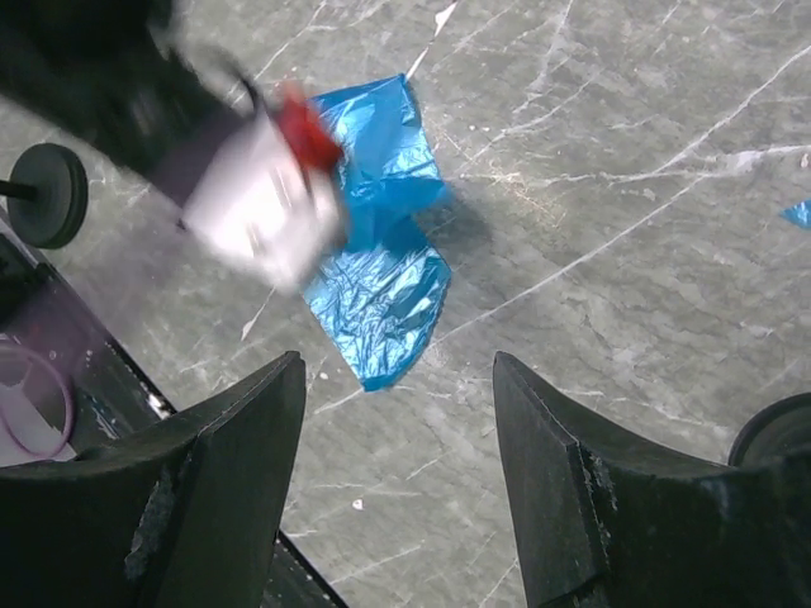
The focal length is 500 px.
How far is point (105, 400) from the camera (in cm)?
50.6
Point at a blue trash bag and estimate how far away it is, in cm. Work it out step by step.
Location: (375, 298)
Opposite edges: (371, 390), (387, 79)
Apparent size = √((387 − 371)² + (390 − 79)²) = 311 px
Real size ≈ 24.4 cm
Distance = focal length × real size / apparent size = 500 × 24.4 / 311 = 39.2 cm
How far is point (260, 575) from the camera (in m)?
0.11
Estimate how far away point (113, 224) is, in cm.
51.0
